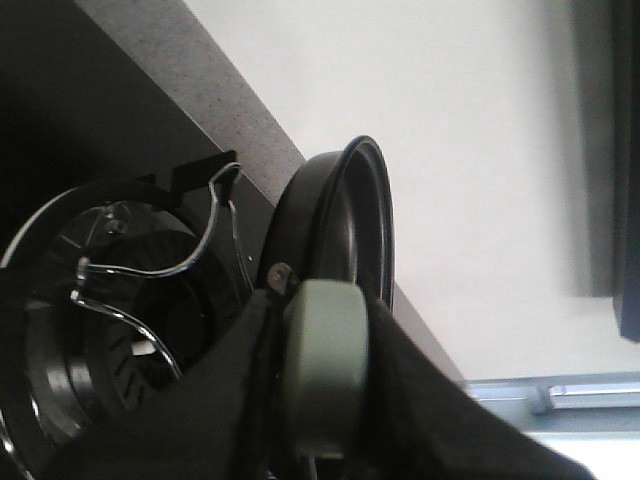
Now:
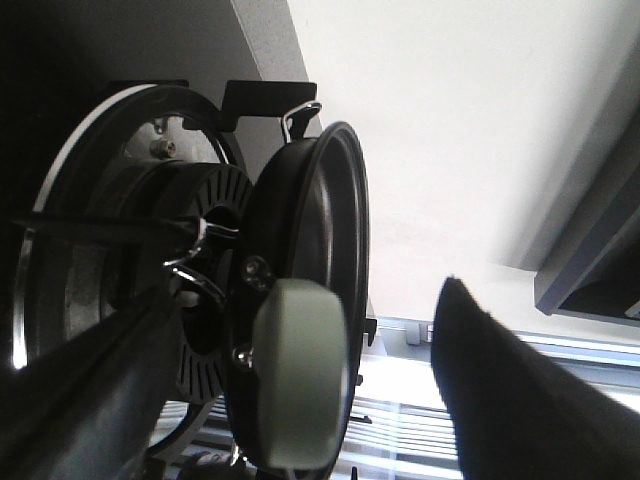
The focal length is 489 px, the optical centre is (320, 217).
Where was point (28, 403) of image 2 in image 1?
on the gripper
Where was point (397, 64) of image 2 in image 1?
[368, 122]
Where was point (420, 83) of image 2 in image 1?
[395, 133]
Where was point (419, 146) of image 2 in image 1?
[424, 191]
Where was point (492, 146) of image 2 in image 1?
[492, 174]
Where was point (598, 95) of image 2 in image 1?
[567, 100]
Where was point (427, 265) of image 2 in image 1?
[493, 312]
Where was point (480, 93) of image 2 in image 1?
[453, 128]
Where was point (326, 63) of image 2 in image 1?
[309, 138]
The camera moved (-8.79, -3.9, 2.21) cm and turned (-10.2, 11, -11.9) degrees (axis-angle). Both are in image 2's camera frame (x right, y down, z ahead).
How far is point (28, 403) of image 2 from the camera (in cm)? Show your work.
In image 1: it moves with the camera, so can't triangulate
Depth ≈ 6.8 cm
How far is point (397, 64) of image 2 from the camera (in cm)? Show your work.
In image 1: (368, 122)
Lens distortion: small
With the camera's turn undone = (368, 122) rotated by (10.2, -11, 11.9) degrees = (303, 31)
Disparity in x = 303 - 397 = -94 px
Pixels from centre = 303 - 320 = -17 px
Depth = (focal length · move right - pixels from centre · move ahead) / disparity = (489 · (-8.79) - (-17) · 2.21) / (-94) = (-4298.31 - (-37.57)) / (-94) = -4260.74 / (-94) = 45.3 cm
